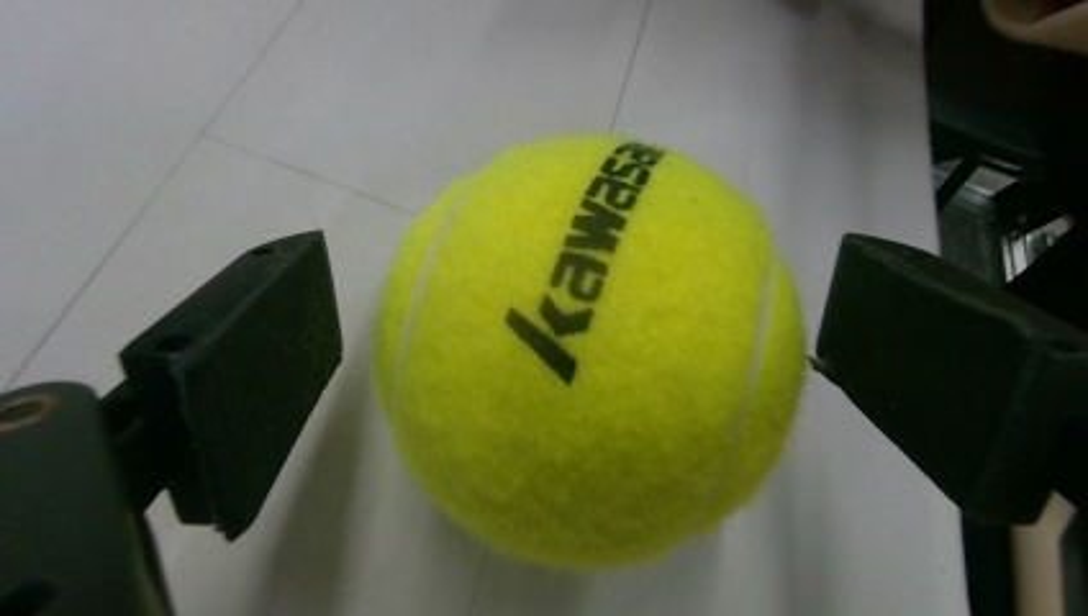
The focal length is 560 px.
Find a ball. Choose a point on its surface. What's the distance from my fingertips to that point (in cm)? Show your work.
Where the fingertips would meet: pixel (567, 283), depth ≈ 10.8 cm
Ball: pixel (586, 350), depth ≈ 6.1 cm
Ahead = object depth - fingertip depth = 6.1 - 10.8 = -4.7 cm
Right of the fingertips ≈ 0.0 cm
Down from the fingertips ≈ 0.9 cm
Distance = √(ahead² + right² + down²) = √((-4.7)² + 0.0² + 0.9²) = 4.8 cm
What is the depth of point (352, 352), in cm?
11.7
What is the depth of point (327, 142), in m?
0.137
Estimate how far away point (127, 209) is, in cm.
11.8
